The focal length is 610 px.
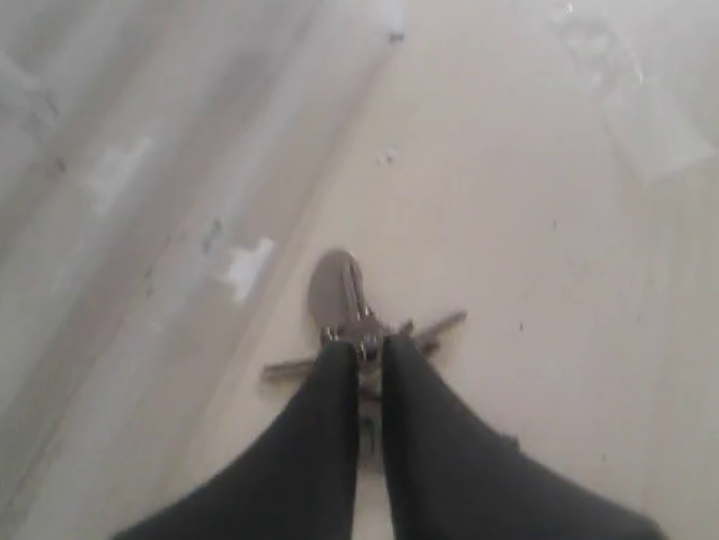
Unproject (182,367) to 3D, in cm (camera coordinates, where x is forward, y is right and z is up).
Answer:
(26.3, -7.5, -4.1)

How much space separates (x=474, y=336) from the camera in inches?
9.58

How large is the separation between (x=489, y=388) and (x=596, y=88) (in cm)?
15.0

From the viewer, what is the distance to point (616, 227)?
0.822 feet

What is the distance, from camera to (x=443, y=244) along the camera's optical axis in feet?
0.864

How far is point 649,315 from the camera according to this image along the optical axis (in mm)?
232

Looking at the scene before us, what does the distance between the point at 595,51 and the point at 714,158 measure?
76 millimetres

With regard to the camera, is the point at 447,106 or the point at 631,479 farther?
the point at 447,106

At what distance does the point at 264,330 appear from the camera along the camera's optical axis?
263 millimetres

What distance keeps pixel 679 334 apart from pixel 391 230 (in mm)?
119

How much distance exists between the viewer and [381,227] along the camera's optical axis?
0.272 metres

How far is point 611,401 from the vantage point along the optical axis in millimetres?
223

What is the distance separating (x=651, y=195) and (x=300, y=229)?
0.493ft

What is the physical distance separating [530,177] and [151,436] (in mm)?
194

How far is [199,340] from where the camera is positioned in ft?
0.874

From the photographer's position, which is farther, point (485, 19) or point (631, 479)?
point (485, 19)

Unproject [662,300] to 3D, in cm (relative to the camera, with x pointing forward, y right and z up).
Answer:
(23.4, 11.4, -1.1)

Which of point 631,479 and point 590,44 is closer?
point 631,479

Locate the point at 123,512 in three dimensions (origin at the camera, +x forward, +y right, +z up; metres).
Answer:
(0.244, -0.092, -0.094)

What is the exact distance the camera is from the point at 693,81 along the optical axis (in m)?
0.273

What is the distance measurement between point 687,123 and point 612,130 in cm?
3.0
